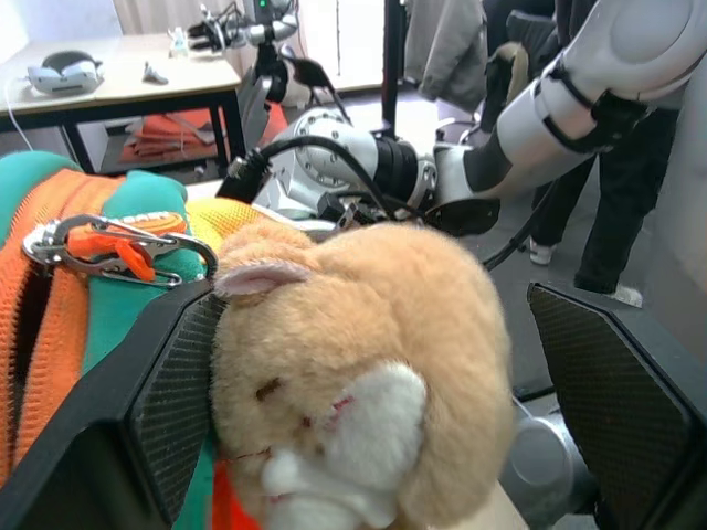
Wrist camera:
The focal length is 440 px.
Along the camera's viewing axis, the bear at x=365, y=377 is 0.080 metres out.
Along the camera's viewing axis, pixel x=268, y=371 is 0.083 metres out.
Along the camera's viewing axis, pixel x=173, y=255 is 0.103 metres out.
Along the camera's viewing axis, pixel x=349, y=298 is 0.085 metres out.
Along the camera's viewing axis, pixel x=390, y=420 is 0.079 metres out.
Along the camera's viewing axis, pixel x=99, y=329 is 0.094 metres out.
